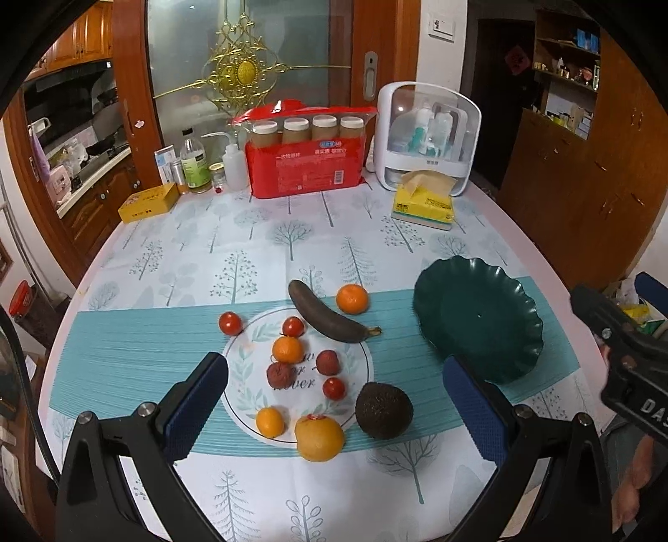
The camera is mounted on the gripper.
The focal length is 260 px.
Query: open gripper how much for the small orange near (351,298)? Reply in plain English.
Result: About 4.7 centimeters across.
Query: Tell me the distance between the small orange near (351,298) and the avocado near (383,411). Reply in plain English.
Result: Around 16.8 centimeters, point to point.
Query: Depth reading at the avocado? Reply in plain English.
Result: Roughly 22.7 centimeters from the viewpoint.
